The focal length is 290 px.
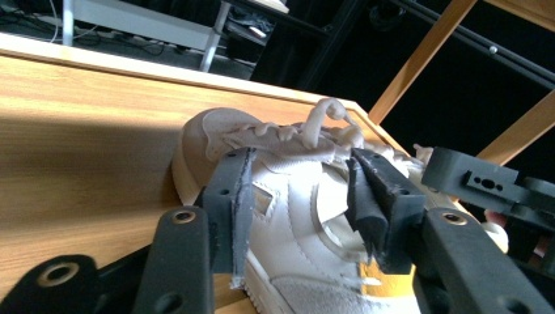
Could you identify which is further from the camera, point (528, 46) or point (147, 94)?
point (528, 46)

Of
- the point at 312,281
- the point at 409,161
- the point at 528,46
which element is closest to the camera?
the point at 312,281

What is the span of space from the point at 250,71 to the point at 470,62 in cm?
182.3

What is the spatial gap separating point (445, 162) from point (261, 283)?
0.12 m

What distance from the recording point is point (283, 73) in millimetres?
1561

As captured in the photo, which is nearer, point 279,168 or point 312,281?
point 312,281

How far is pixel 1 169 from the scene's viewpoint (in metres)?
0.13

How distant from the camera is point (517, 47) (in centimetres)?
90.5

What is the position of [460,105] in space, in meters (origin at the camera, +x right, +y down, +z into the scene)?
(0.657, -0.187, 1.016)

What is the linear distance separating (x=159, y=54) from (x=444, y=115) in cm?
187.7

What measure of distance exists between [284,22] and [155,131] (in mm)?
1308

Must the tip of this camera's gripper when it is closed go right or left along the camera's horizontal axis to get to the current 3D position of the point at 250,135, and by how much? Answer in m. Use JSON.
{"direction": "left", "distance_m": 0.023}

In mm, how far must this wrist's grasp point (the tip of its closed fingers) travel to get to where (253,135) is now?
40

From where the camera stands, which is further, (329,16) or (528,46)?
(329,16)

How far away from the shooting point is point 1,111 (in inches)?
5.83

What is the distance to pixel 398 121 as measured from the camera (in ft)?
3.90

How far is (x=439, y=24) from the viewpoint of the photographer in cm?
31.5

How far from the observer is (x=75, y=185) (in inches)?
5.38

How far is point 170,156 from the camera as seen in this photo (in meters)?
0.18

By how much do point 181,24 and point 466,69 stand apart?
1.54 metres

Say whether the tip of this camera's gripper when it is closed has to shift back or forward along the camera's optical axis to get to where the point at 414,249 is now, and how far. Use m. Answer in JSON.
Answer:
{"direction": "back", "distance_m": 0.038}

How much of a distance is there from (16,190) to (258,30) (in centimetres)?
213.0

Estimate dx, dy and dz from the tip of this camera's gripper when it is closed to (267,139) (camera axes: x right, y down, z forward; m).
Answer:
(-0.014, -0.016, 0.018)

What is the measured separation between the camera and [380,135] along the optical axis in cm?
37.6

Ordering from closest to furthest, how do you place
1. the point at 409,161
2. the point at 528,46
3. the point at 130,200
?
the point at 130,200, the point at 409,161, the point at 528,46

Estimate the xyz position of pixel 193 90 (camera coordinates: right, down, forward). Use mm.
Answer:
(-75, -59, 251)

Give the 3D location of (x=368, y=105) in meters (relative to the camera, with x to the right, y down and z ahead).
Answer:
(0.439, -0.252, 1.374)
